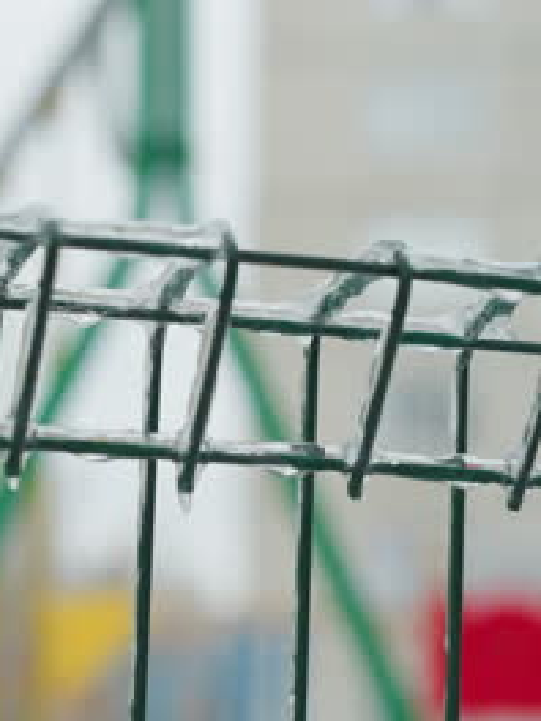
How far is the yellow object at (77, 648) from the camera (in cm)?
654.5
